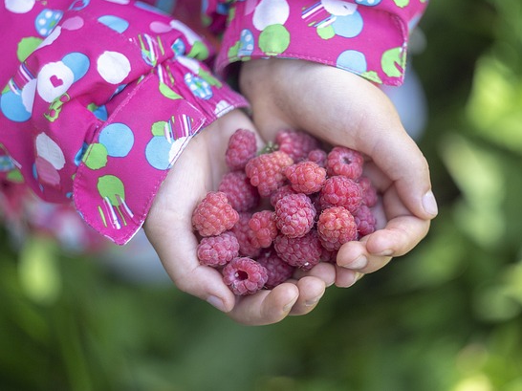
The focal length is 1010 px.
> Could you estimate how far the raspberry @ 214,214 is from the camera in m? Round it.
It's roughly 0.45 m from the lens.
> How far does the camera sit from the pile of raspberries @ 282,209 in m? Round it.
About 0.45 m from the camera.
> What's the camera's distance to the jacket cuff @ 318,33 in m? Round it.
It's about 0.47 m away.
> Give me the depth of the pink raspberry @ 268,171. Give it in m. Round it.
Maybe 0.46 m.
